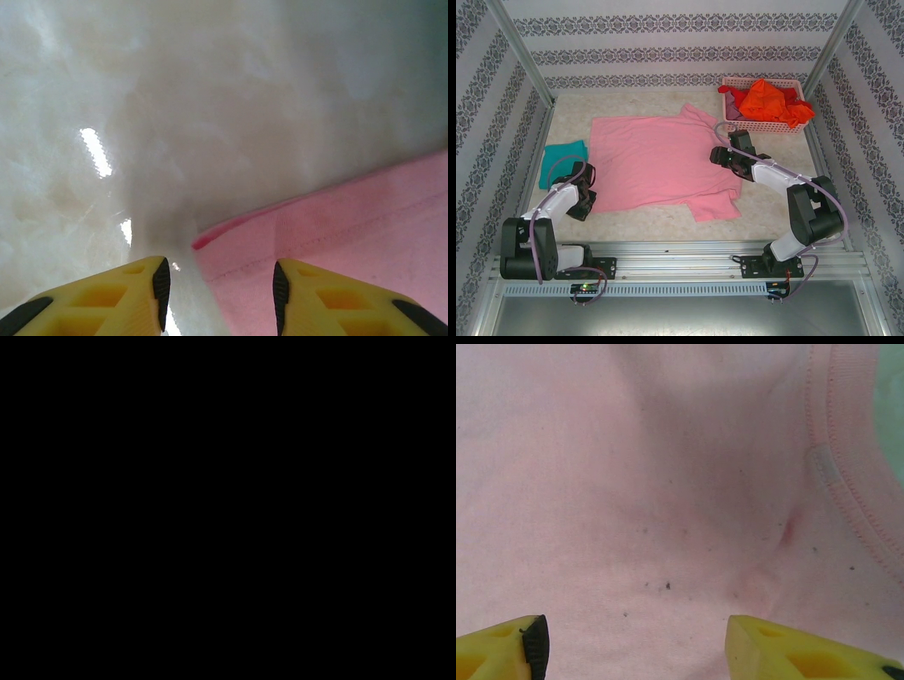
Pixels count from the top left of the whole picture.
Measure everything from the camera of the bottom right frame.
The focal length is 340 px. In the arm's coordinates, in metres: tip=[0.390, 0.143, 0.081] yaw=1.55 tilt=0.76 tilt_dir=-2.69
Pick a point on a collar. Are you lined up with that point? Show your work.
Collar: pixel (849, 449)
Going straight down, the gripper lands at: (695, 609)
Gap right in the picture ≈ 0.070 m
Gap up in the picture ≈ 0.066 m
Picture right, in the arm's axes = (cos(yaw), sin(yaw)) = (cos(1.55), sin(1.55)) = (0.021, 1.000)
Picture up, in the arm's axes = (-sin(yaw), cos(yaw)) = (-1.000, 0.021)
Move = gap right · picture right + gap up · picture up = 0.070 · (0.021, 1.000) + 0.066 · (-1.000, 0.021) = (-0.065, 0.071) m
Target = tip + move = (0.390, 0.143) + (-0.065, 0.071) = (0.325, 0.214) m
Distance to move = √((-0.065)² + 0.071²) = 0.096 m
Lined up (within 0.02 m)? 0.096 ≥ 0.02, so no
